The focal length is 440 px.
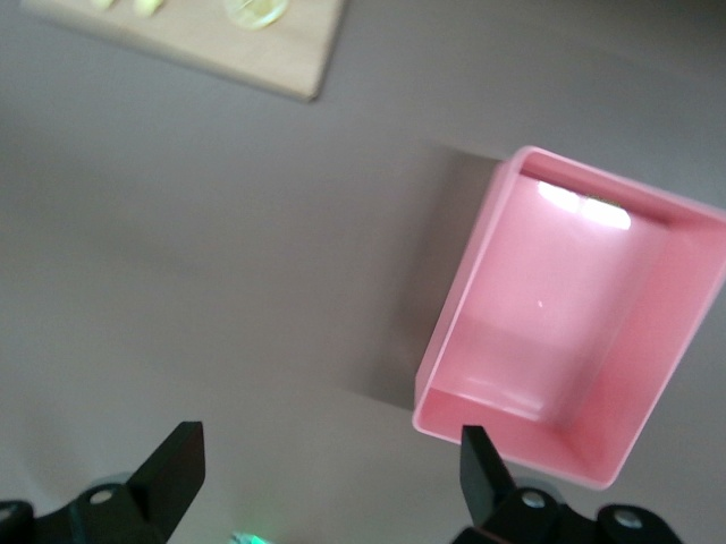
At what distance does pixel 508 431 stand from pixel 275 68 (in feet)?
1.66

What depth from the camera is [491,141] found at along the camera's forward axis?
1.667 feet

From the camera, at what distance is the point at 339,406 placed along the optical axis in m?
0.59

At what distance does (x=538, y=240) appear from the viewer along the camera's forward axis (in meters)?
0.53

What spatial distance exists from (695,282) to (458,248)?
253mm

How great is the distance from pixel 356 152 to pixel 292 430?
0.38m

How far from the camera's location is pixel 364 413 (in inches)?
23.12

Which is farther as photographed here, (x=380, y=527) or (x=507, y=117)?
(x=380, y=527)

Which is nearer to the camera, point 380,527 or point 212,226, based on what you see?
point 212,226

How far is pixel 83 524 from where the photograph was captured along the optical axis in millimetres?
93

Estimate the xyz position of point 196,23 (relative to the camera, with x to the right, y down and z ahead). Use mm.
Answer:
(-186, -277, 479)

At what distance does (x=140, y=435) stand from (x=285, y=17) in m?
0.57

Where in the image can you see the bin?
[459, 329]

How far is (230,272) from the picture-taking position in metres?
0.55

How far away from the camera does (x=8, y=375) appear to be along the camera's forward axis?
0.59 metres

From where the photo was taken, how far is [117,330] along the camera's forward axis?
57.4 cm

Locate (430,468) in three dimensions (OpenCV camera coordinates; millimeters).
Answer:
(89, 269, 602)

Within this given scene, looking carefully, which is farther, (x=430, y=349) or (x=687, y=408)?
(x=687, y=408)
